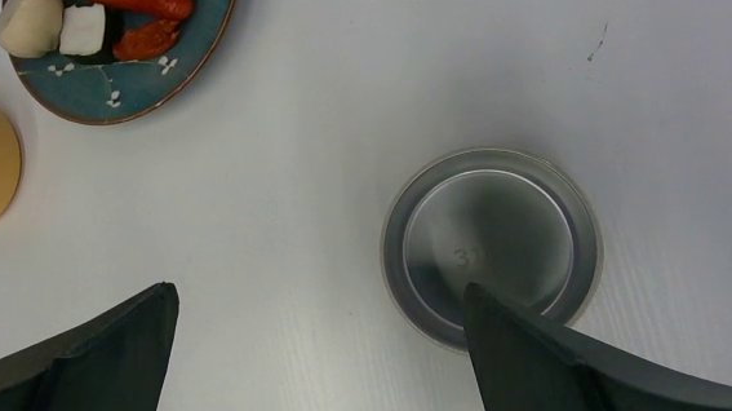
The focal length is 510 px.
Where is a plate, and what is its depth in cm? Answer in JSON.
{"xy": [107, 94], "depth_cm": 38.5}
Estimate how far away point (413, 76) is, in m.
0.331
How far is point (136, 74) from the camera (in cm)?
38.3
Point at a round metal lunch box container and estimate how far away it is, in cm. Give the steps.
Location: (495, 219)
Edges: (384, 271), (593, 216)
Size in pixels = √((593 - 384)² + (271 - 216)²) = 216 px
True size ≈ 12.4 cm
Depth = focal length · true size / size in pixels = 510 · 12.4 / 216 = 29.3 cm
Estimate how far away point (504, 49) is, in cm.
31.5
